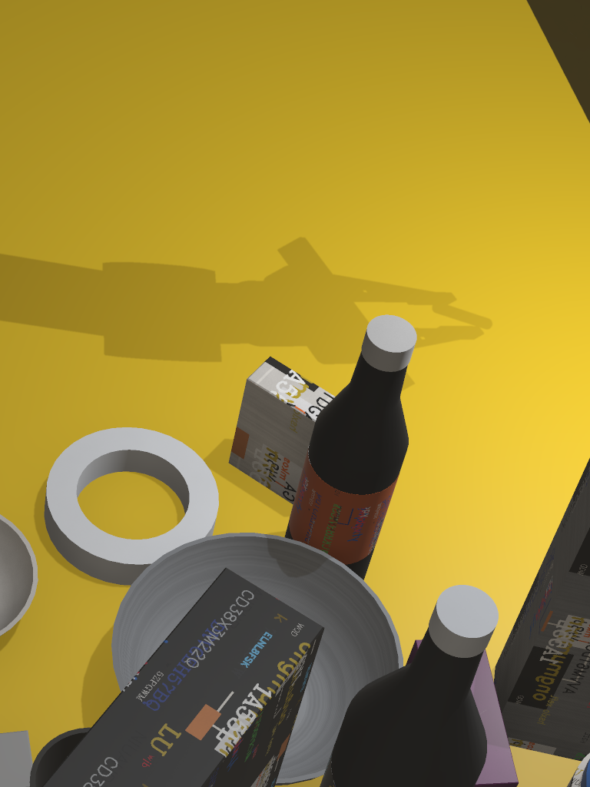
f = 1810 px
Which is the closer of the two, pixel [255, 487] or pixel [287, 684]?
That's pixel [287, 684].
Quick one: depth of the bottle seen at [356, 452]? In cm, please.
Around 110.6 cm.
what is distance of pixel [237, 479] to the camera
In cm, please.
It's about 126.9 cm away.
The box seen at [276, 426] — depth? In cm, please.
Roughly 122.2 cm.
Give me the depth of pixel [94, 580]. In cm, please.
Estimated at 119.4 cm.
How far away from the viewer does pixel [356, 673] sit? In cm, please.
About 115.4 cm from the camera.
